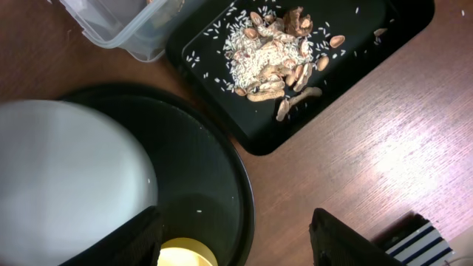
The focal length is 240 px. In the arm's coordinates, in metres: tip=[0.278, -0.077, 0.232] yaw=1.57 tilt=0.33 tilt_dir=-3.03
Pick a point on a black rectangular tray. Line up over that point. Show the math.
Black rectangular tray: at (247, 117)
Where the gripper would land: (242, 142)
Offset right in the picture ≈ 0.007 m
Offset up in the picture ≈ 0.032 m
Picture right, in the arm's axes = (cos(yaw), sin(yaw)) = (cos(1.57), sin(1.57)) = (0.001, 1.000)
Picture up, in the arm's axes = (-sin(yaw), cos(yaw)) = (-1.000, 0.001)
Move = offset right * picture right + offset up * picture up = 0.007 * (0.001, 1.000) + 0.032 * (-1.000, 0.001) = (-0.032, 0.007) m
New position = tip + move = (0.278, -0.077) + (-0.032, 0.007) = (0.246, -0.070) m
Distance to move = sqrt((-0.032)^2 + 0.007^2) = 0.033 m
Lined up before the move (within 0.02 m)? 0.033 >= 0.02, so no
